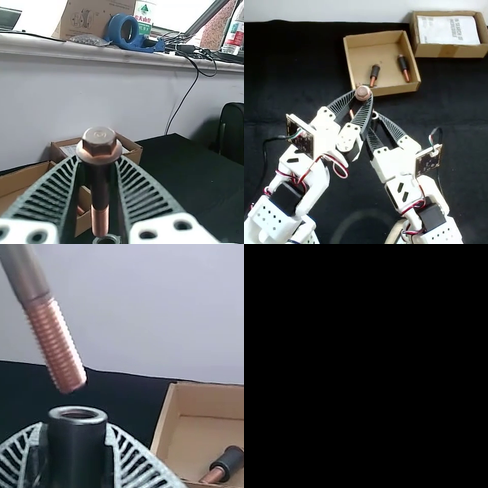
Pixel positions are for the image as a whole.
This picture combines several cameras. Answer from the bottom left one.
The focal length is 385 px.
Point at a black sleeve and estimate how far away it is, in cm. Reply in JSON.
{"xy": [76, 465], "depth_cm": 12.4}
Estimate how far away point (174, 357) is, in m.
0.496
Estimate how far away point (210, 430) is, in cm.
39.2
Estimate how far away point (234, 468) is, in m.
0.315
